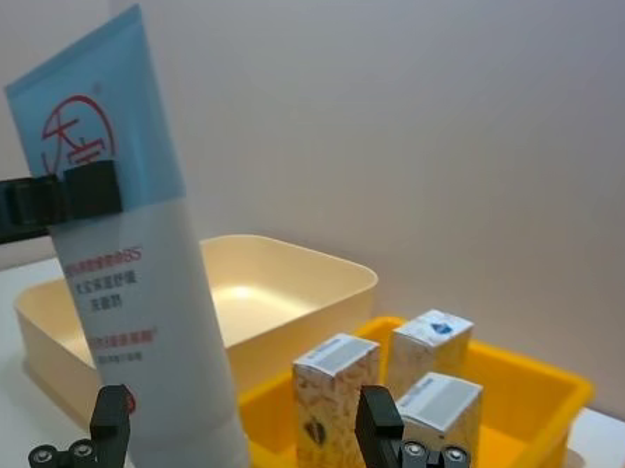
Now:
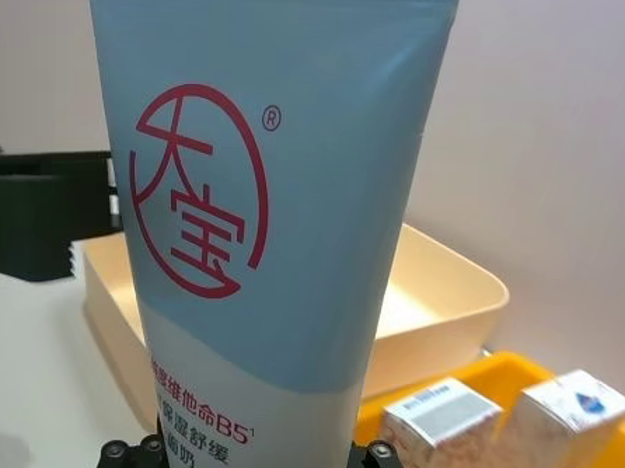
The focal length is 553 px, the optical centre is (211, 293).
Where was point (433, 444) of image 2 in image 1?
[333, 376]
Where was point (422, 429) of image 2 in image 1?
[323, 368]
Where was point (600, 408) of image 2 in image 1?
[448, 330]
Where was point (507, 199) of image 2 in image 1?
[358, 203]
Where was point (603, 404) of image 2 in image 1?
[450, 327]
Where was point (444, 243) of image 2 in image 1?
[321, 250]
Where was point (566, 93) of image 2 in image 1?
[376, 115]
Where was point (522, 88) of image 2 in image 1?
[345, 118]
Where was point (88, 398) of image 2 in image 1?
[48, 434]
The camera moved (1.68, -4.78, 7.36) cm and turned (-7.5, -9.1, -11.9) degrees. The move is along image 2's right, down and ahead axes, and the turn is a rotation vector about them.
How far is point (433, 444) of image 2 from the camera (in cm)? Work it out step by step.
Same point in image 1: (333, 376)
Lens distortion: small
Without the rotation = (333, 376) rotated by (7.5, 9.1, 11.9) degrees = (413, 339)
Shift in y = 339 - 444 = -105 px
Pixels from centre = 339 - 293 = 46 px
Depth = (focal length × move down - pixels from centre × move ahead) / shift = (553 × (-4.78) - 46 × 7.36) / (-105) = (-2643.34 - 338.56) / (-105) = -2981.9 / (-105) = 28.4 cm
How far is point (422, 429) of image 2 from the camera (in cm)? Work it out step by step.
Same point in image 1: (323, 368)
Lens distortion: small
Without the rotation = (323, 368) rotated by (7.5, 9.1, 11.9) degrees = (405, 329)
Shift in y = 329 - 429 = -100 px
Pixels from centre = 329 - 293 = 36 px
Depth = (focal length × move down - pixels from centre × move ahead) / shift = (553 × (-4.78) - 36 × 7.36) / (-100) = (-2643.34 - 264.96) / (-100) = -2908.3 / (-100) = 29.1 cm
